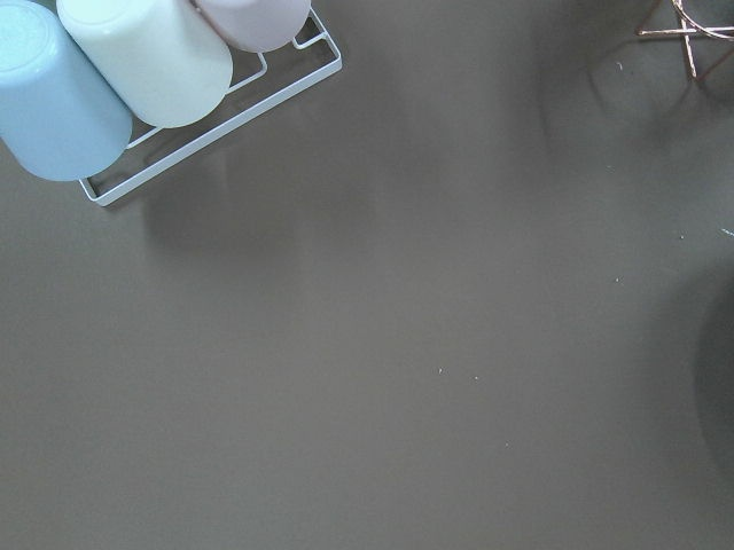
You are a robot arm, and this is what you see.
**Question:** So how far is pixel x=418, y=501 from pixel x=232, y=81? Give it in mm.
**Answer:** 358 mm.

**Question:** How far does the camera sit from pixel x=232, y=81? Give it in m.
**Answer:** 0.438 m.

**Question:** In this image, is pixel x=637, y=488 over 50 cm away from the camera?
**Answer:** No.

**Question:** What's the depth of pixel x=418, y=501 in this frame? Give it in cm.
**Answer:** 38.1 cm.

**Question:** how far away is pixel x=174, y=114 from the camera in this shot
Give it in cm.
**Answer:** 33.5 cm.

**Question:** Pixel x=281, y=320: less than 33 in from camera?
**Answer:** Yes.

